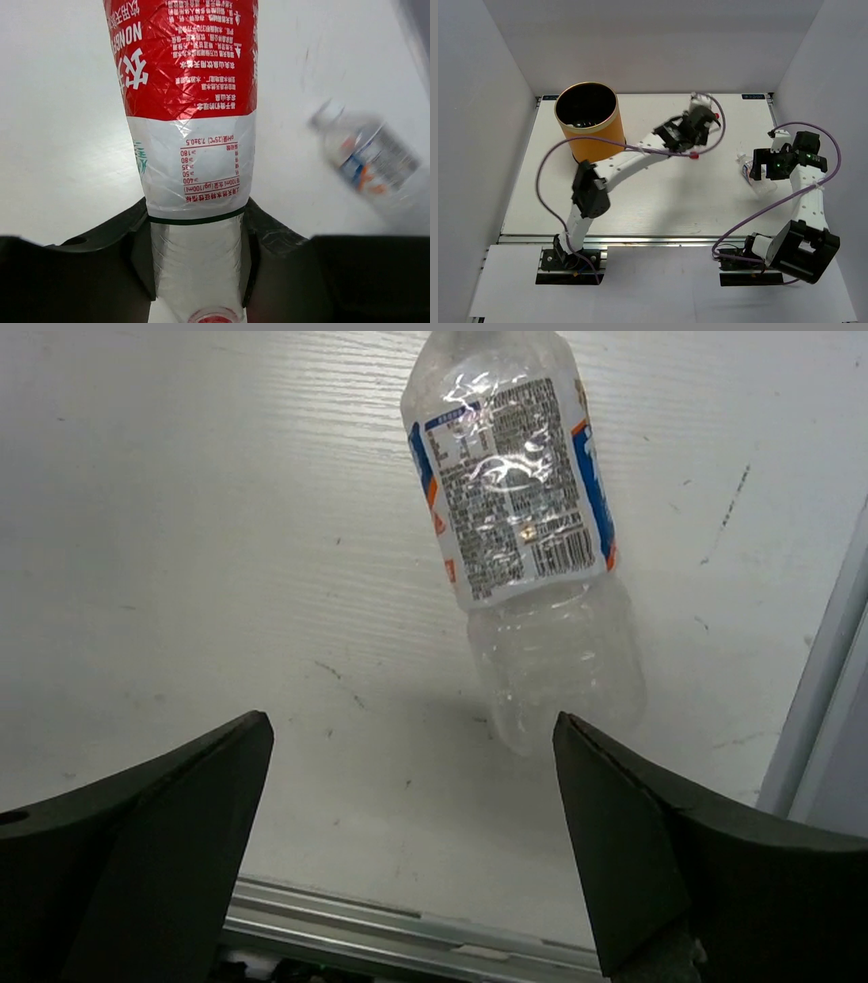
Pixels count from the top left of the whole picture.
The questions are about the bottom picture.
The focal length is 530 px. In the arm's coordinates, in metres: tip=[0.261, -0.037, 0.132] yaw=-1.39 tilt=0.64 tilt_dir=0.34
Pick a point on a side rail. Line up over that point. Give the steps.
Side rail: pixel (827, 700)
Where the gripper would land: (451, 637)
Error right in the picture: about 0.187 m
Error up in the picture: about -0.026 m
Picture right, in the arm's axes = (cos(yaw), sin(yaw)) = (cos(-1.39), sin(-1.39)) = (0.180, -0.984)
Picture up, in the arm's axes = (-sin(yaw), cos(yaw)) = (0.984, 0.180)
Move = error right * picture right + error up * picture up = 0.187 * (0.180, -0.984) + (-0.026) * (0.984, 0.180) = (0.008, -0.189) m
Goal = tip + move = (0.261, -0.037) + (0.008, -0.189) = (0.269, -0.226) m
Length of the move = sqrt(0.008^2 + (-0.189)^2) = 0.189 m
Already lined up (within 0.02 m)? 0.189 >= 0.02, so no
